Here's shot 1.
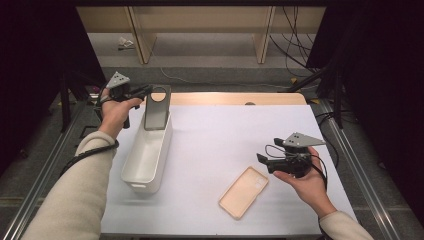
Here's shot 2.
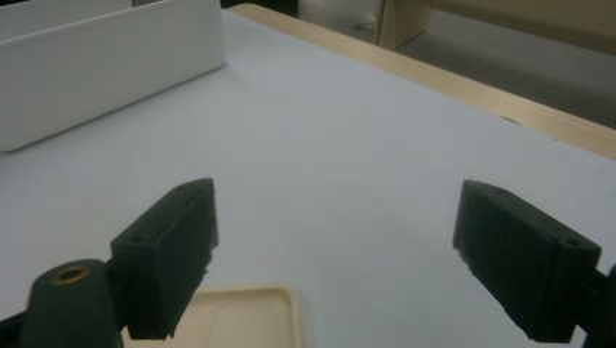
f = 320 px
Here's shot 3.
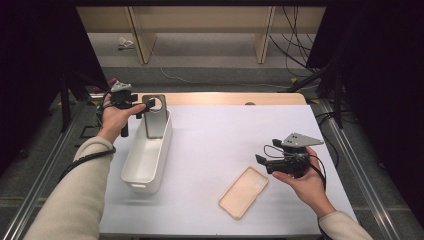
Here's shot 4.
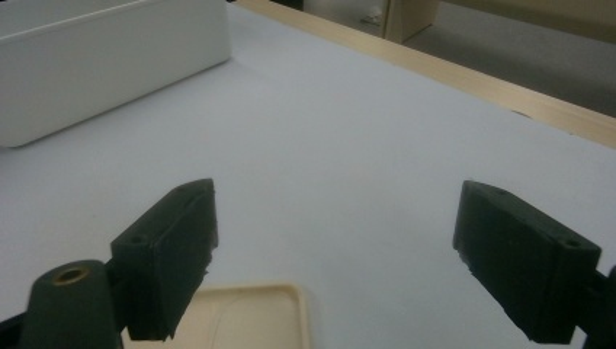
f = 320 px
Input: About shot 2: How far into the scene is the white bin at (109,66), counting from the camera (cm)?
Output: 31.3 cm
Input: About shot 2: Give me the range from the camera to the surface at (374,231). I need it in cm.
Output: 23.8 cm
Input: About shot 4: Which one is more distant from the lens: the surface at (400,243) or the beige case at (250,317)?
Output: the surface at (400,243)
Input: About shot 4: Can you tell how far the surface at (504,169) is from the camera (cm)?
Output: 27.1 cm
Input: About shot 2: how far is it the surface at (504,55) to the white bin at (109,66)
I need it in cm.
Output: 221.7 cm
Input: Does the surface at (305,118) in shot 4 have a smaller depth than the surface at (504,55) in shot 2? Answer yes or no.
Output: yes
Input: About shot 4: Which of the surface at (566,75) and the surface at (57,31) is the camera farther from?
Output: the surface at (566,75)
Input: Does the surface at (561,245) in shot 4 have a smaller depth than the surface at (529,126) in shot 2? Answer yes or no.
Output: yes
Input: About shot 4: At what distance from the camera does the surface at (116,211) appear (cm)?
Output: 24.9 cm
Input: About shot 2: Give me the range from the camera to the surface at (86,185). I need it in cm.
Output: 27.1 cm
